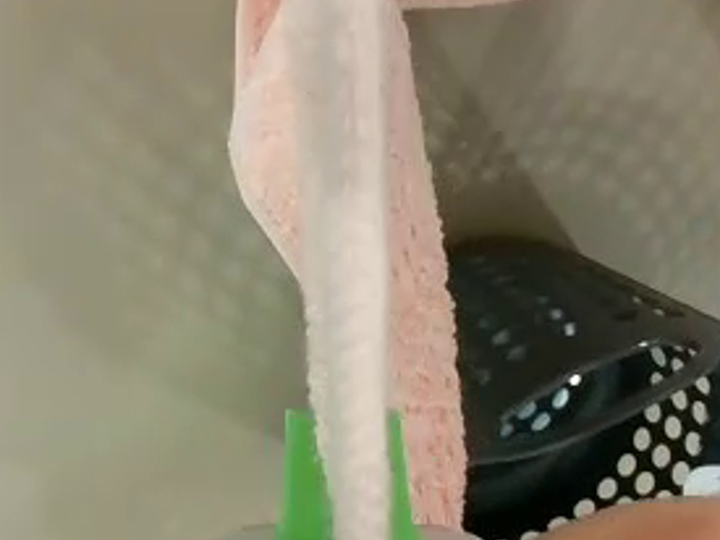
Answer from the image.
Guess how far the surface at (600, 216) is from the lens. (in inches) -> 22.4 in.
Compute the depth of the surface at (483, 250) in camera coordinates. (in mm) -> 537 mm.
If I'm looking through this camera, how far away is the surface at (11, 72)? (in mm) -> 460 mm.
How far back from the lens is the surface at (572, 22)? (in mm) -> 520 mm.
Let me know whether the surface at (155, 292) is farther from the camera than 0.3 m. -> Yes.
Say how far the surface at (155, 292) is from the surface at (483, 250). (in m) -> 0.186 m.
